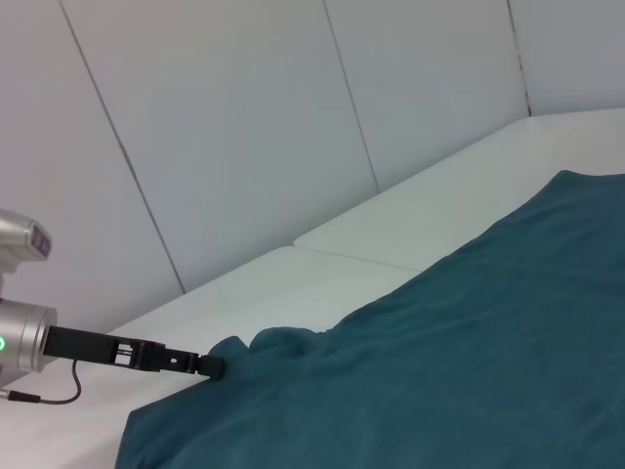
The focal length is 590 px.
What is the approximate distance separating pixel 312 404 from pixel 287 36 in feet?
2.155

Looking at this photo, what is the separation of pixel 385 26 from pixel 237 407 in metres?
0.761

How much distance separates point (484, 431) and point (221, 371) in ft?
0.853

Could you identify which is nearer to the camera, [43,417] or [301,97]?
[43,417]

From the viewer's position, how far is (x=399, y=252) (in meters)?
0.747

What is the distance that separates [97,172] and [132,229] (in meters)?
0.093

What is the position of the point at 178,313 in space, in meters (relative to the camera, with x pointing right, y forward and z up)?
(-0.191, 0.808, -0.103)

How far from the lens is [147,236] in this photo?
0.875 m

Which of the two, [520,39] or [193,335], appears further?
[520,39]

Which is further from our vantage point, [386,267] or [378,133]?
[378,133]

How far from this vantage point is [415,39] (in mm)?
1065

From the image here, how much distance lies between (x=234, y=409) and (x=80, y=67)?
539mm

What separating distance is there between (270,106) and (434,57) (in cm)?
34.6

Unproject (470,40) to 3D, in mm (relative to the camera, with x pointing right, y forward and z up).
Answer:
(286, 1122, 371)

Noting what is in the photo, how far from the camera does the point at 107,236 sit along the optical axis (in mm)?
847

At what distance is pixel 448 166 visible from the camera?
3.459 ft

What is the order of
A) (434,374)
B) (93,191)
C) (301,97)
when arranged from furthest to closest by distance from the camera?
(301,97), (93,191), (434,374)

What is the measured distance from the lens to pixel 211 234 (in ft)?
3.034

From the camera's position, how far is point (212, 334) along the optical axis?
27.34 inches

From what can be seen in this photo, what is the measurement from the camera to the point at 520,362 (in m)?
0.440

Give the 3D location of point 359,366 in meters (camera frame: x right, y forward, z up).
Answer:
(0.035, 0.498, -0.109)

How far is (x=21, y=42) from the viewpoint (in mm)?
756

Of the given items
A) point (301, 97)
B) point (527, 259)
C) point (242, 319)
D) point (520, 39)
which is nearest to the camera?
point (527, 259)
